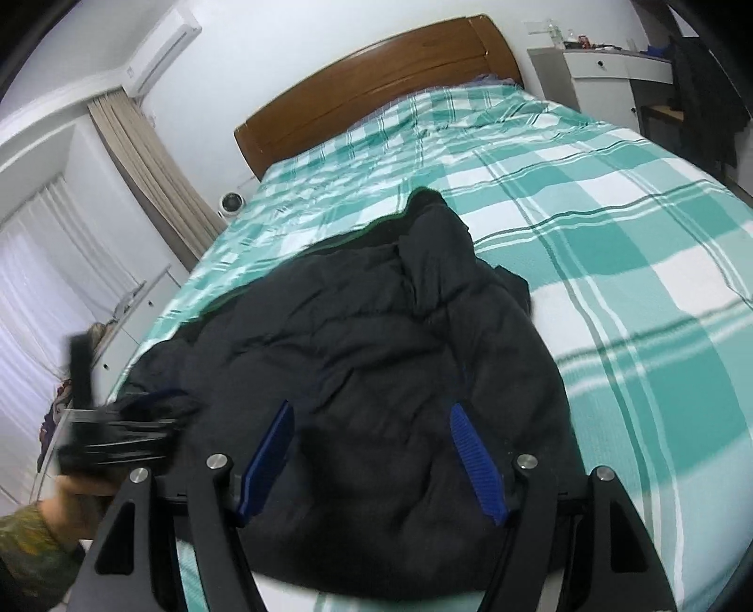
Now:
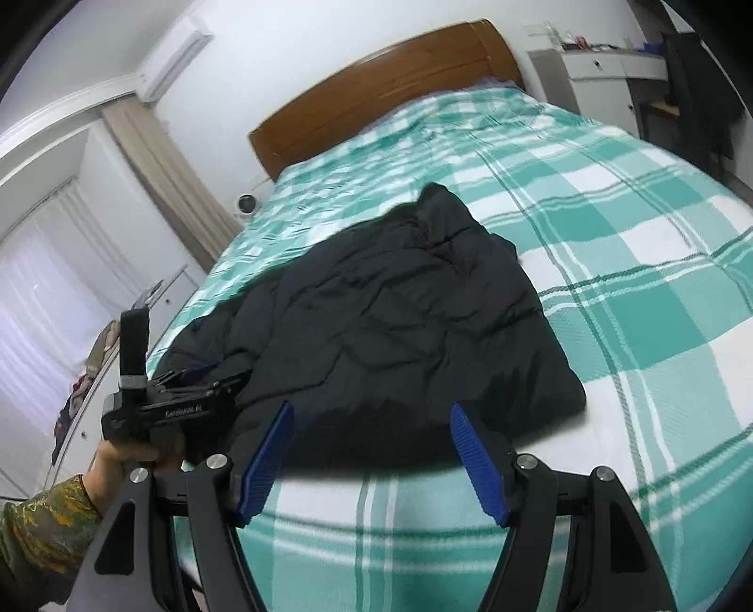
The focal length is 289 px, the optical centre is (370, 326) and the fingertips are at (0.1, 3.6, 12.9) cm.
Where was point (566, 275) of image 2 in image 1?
[594, 328]
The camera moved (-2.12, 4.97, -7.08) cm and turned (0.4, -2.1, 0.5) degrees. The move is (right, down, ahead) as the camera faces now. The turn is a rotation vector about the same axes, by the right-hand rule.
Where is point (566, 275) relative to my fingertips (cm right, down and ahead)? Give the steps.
In image 1: (594, 328)
Lens distortion: too large to triangulate
Depth by eye: about 22.3 cm
Right of the camera: about 18.4 cm
Down from the camera: about -4.8 cm
From the fingertips = (right, down, depth) - fingertips = (18.4, -4.8, 22.3) - (0.1, 3.6, 12.9) = (18.3, -8.4, 9.4) cm
Would the fingertips close on that exact spot? no
